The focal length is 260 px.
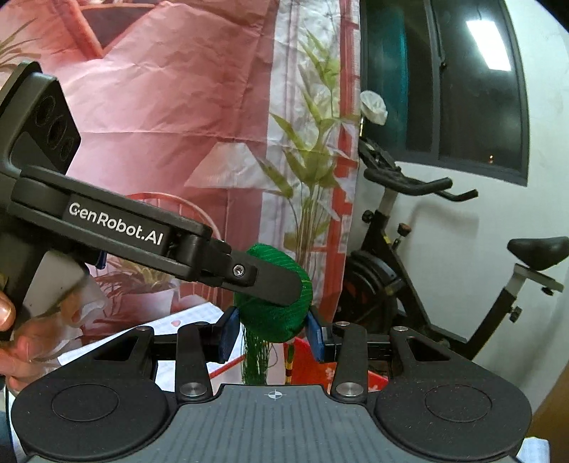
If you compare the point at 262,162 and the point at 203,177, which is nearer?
the point at 203,177

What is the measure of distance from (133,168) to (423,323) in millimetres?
1024

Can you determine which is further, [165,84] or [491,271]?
[491,271]

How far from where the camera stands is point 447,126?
3.250 feet

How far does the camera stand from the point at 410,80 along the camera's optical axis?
3.696 ft

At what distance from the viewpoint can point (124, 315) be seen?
0.595 m

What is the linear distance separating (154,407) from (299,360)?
37.3 centimetres

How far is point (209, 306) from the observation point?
2.287 ft

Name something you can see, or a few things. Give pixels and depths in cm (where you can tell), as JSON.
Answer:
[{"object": "green tassel", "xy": [254, 360]}, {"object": "pink floral curtain", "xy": [160, 107], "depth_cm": 50.5}]

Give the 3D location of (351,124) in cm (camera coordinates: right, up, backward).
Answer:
(27.7, 43.7, -83.2)

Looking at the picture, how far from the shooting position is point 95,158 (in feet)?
1.505

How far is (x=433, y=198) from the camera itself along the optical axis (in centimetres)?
102.4

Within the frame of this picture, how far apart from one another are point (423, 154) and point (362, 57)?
783 millimetres

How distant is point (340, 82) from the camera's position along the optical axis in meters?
0.762

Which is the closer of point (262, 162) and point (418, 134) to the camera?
point (262, 162)

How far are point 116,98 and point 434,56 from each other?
4.853 feet

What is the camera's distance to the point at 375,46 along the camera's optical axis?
4.143 ft

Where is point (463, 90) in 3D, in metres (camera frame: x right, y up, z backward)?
(0.938, 0.774, -0.870)
